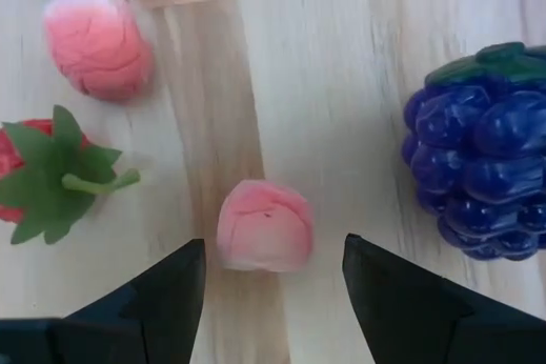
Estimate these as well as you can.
[INFO] TCP correction for the purple berry at pixel (490, 158): 4.9 centimeters to the right, 3.6 centimeters up
[INFO] camera depth of the purple berry at pixel (490, 158): 7.9 centimeters
